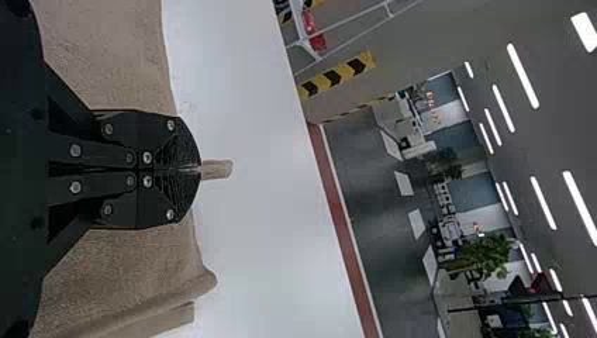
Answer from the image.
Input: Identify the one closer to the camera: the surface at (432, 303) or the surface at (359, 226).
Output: surface at (359, 226)
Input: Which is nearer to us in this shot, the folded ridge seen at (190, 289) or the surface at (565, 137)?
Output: folded ridge seen at (190, 289)
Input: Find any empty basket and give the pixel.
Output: not in this picture
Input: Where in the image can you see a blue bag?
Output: no blue bag in view
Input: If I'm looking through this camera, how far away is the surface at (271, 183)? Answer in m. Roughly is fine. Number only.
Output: 0.4
